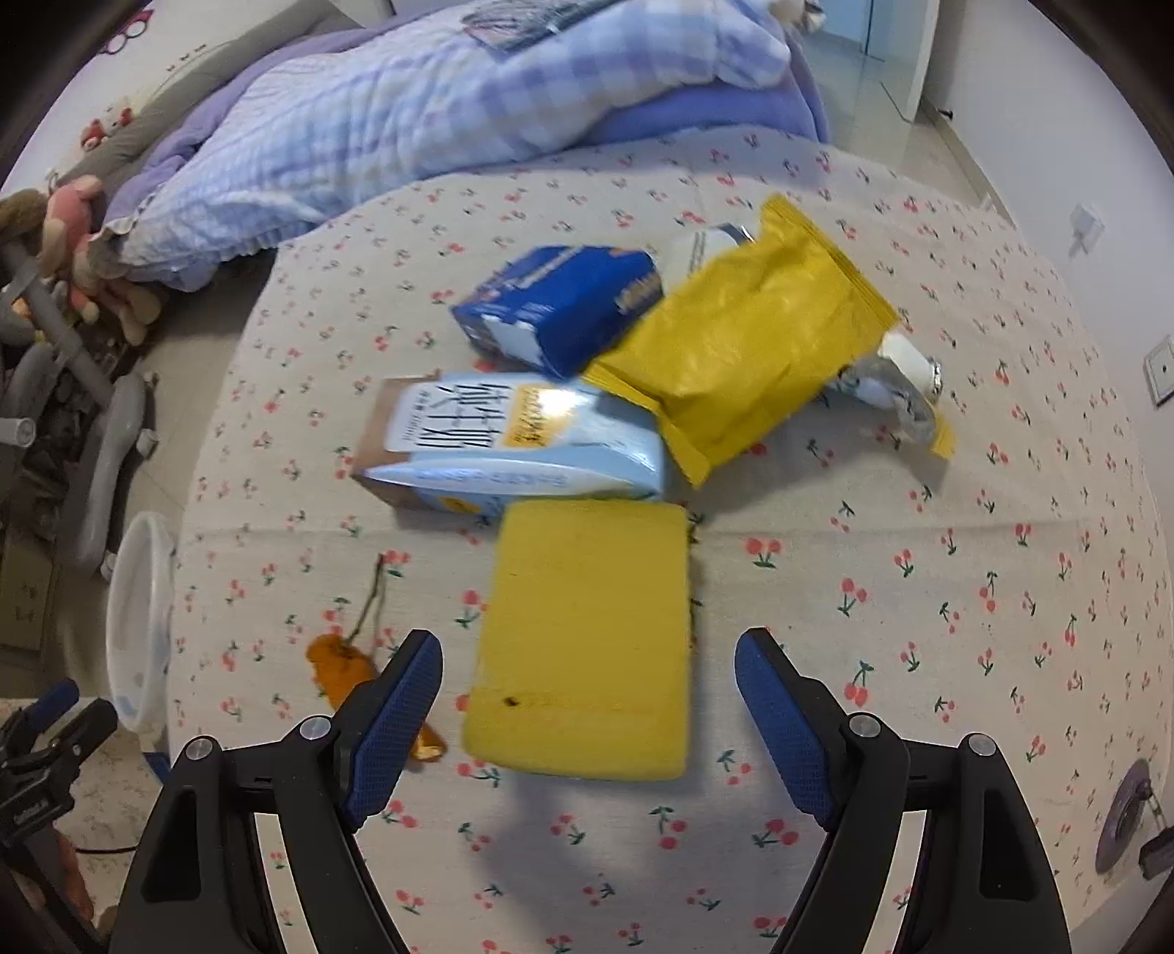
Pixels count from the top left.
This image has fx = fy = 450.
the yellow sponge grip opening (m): 0.064
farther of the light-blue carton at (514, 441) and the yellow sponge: light-blue carton
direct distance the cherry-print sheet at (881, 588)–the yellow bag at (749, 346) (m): 0.110
